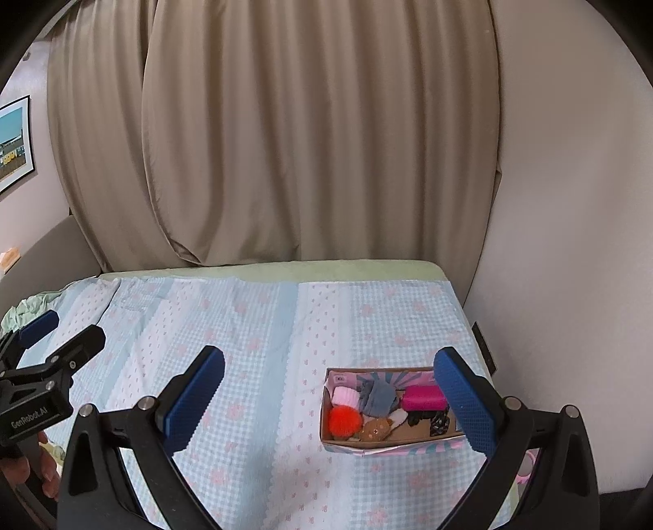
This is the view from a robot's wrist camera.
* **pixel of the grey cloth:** x=379, y=398
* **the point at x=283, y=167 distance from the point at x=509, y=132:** 0.829m
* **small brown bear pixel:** x=376, y=429
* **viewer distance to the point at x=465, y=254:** 0.915m
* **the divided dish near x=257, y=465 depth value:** not visible
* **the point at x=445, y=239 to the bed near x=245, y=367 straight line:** 0.869m
